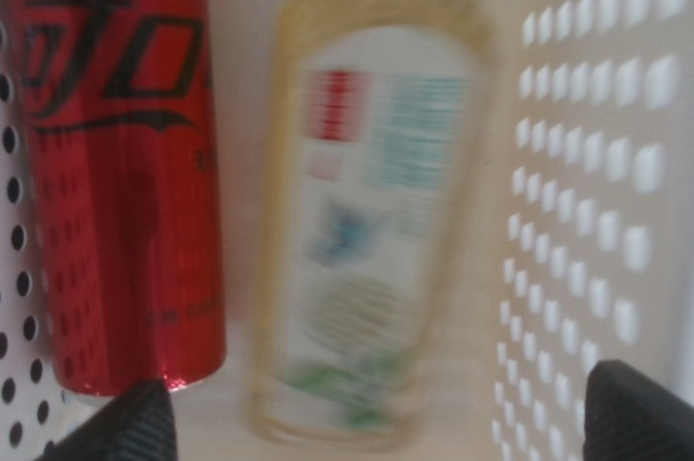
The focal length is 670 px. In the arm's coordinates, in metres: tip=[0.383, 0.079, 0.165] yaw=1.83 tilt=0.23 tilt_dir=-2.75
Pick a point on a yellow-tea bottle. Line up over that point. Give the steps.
Yellow-tea bottle: pixel (371, 219)
Where the gripper would land: (389, 290)
Error right in the image ≈ -0.005 m
Error up in the image ≈ 0.025 m
Image right, in the arm's axes = (cos(yaw), sin(yaw)) = (cos(1.83), sin(1.83)) = (-0.256, 0.967)
Image up, in the arm's axes = (-sin(yaw), cos(yaw)) = (-0.967, -0.256)
Move = error right · image right + error up · image up = -0.005 · (-0.256, 0.967) + 0.025 · (-0.967, -0.256) = (-0.023, -0.011) m
Target = tip + move = (0.383, 0.079) + (-0.023, -0.011) = (0.360, 0.068) m
Length of the move = √((-0.023)² + (-0.011)²) = 0.025 m
Lined up already (within 0.02 m)? 0.025 ≥ 0.02, so no
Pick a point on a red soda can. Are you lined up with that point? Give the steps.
Red soda can: pixel (118, 176)
Where the gripper would land: (389, 290)
Error right in the image ≈ -0.076 m
Error up in the image ≈ 0.042 m
Image right, in the arm's axes = (cos(yaw), sin(yaw)) = (cos(1.83), sin(1.83)) = (-0.256, 0.967)
Image up, in the arm's axes = (-sin(yaw), cos(yaw)) = (-0.967, -0.256)
Move = error right · image right + error up · image up = -0.076 · (-0.256, 0.967) + 0.042 · (-0.967, -0.256) = (-0.021, -0.084) m
Target = tip + move = (0.383, 0.079) + (-0.021, -0.084) = (0.362, -0.005) m
Length of the move = √((-0.021)² + (-0.084)²) = 0.087 m
Lined up (within 0.02 m)? 0.087 ≥ 0.02, so no
